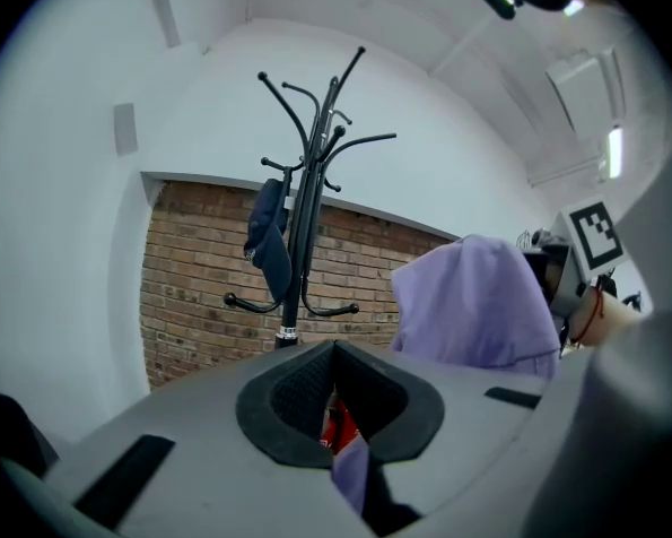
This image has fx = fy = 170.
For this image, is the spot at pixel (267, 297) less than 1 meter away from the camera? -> yes
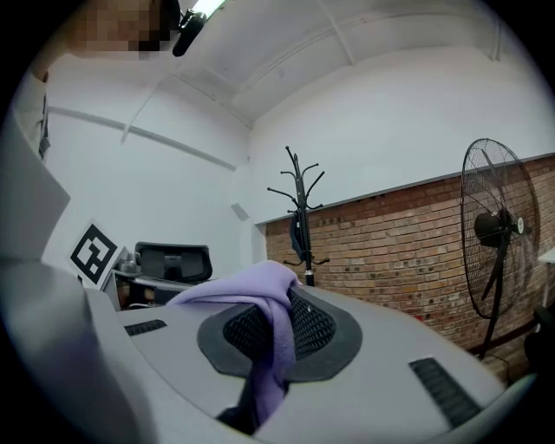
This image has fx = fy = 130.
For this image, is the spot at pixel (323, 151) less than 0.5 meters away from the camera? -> no
